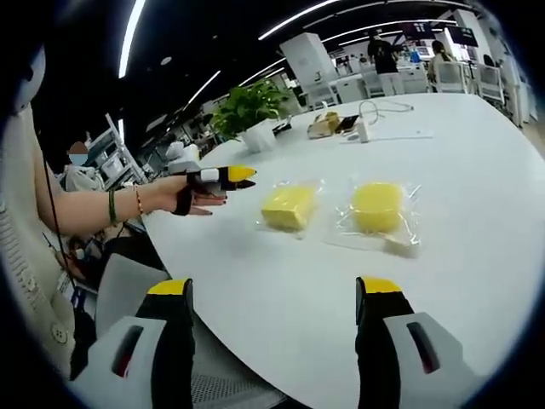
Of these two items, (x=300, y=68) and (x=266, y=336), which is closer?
(x=266, y=336)

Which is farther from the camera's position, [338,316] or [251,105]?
[251,105]

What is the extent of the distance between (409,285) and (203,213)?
0.398 metres

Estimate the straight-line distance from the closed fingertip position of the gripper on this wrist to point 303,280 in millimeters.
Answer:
123

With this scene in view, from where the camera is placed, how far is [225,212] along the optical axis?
51.2 cm

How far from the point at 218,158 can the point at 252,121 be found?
24.19 inches

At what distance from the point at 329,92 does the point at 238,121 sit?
111.17 inches

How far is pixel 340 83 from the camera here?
95.87 inches

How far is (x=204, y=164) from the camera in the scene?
1.400 meters

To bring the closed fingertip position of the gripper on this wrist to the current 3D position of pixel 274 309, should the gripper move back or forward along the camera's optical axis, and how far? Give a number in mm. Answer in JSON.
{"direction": "forward", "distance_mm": 88}

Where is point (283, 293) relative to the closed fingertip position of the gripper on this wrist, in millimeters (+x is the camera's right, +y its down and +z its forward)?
(2, 74, 103)

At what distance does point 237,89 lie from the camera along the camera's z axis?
0.657 meters

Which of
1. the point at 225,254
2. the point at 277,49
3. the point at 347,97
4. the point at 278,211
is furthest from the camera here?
the point at 277,49

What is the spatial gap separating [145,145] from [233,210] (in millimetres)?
5899

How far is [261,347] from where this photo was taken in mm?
174

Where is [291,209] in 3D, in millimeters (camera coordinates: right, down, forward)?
(31, 12, 305)

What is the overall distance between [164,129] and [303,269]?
616.6cm

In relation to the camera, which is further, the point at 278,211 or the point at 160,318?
the point at 278,211

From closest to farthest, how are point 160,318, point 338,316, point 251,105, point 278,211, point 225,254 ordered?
point 160,318
point 338,316
point 278,211
point 225,254
point 251,105

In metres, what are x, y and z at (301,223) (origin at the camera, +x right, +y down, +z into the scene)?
(0.048, 0.038, 0.309)

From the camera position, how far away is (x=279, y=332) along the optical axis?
0.601 ft

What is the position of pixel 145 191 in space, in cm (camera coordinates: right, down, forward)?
(-24.9, -2.1, 28.3)

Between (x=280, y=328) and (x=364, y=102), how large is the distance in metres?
1.044

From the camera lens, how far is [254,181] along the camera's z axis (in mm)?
590

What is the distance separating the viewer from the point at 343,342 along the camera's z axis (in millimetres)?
140

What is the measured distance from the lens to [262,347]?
0.174 meters

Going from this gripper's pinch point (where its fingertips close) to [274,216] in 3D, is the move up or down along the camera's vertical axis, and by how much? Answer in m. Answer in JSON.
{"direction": "up", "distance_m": 0.029}
